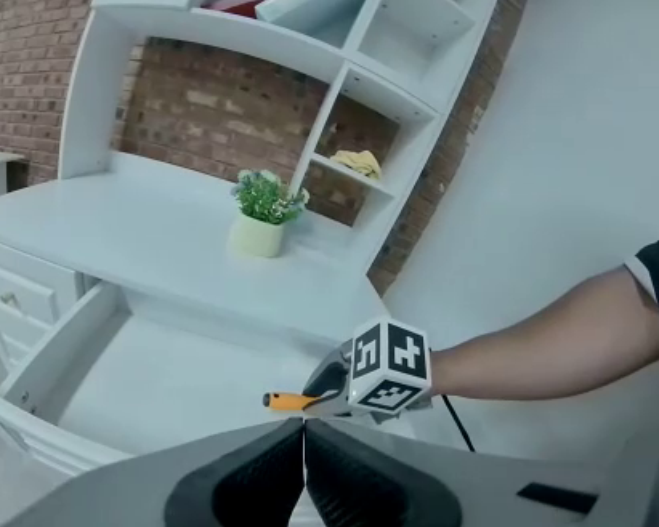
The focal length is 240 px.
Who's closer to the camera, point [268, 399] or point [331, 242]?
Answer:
point [268, 399]
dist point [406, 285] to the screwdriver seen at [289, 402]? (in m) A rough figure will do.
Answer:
0.86
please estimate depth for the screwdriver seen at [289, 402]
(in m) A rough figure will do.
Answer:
0.31
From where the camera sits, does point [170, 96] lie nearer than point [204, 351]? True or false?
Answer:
False.
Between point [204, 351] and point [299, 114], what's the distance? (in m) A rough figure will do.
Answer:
0.83
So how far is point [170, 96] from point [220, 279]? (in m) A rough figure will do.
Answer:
0.80
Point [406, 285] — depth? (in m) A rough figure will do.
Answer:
1.07
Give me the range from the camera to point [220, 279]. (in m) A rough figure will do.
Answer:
0.40
